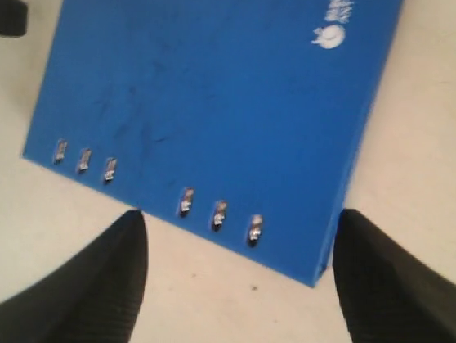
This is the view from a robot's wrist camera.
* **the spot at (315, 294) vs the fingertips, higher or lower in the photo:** lower
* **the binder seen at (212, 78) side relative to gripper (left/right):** left
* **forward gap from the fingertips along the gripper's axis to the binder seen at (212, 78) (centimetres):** 8.3
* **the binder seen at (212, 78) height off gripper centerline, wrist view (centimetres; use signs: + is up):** +2.9
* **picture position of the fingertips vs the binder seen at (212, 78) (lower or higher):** lower
